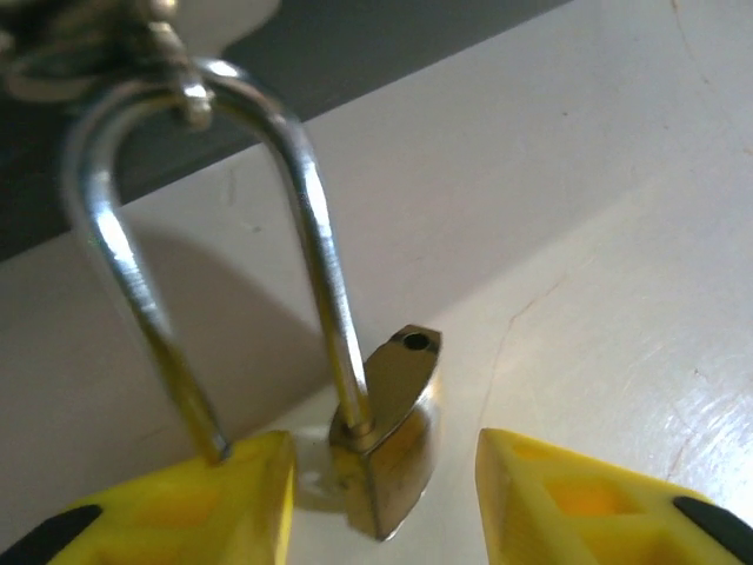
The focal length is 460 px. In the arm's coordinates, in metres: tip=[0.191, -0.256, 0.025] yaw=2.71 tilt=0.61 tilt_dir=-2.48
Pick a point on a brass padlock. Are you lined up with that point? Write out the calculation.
Brass padlock: at (388, 436)
Going straight down, the gripper lands at: (385, 451)
Offset right in the image ≈ -0.007 m
Offset up in the image ≈ 0.010 m
Image right, in the arm's axes = (cos(yaw), sin(yaw)) = (cos(2.71), sin(2.71)) = (-0.908, 0.418)
Image up, in the arm's axes = (-sin(yaw), cos(yaw)) = (-0.418, -0.908)
Move = offset right × image right + offset up × image up = -0.007 × (-0.908, 0.418) + 0.010 × (-0.418, -0.908) = (0.002, -0.012) m
New position = tip + move = (0.191, -0.256) + (0.002, -0.012) = (0.193, -0.268) m
Distance to move = √(0.002² + (-0.012)²) = 0.012 m
Lined up (within 0.02 m)? 0.012 < 0.02, so yes
